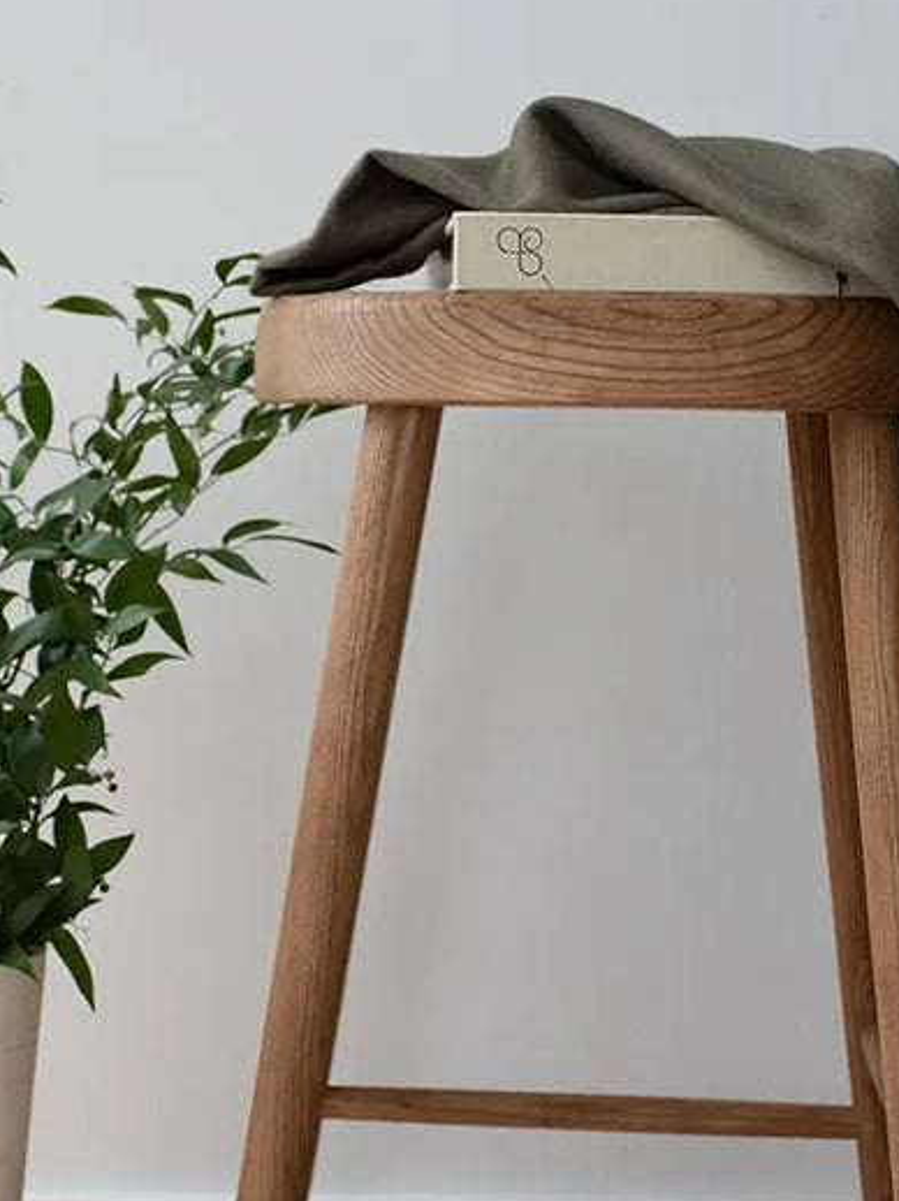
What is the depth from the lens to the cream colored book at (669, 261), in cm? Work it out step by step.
Opposite edges: (448, 266), (836, 274)
True span across the view ≈ 17.6 cm
Apparent span = √((836 - 448)² + (274 - 266)²) = 388 px
Focal length ≈ 2440 px
Depth = focal length · true span / apparent span = 2440 · 17.6 / 388 = 110.7 cm
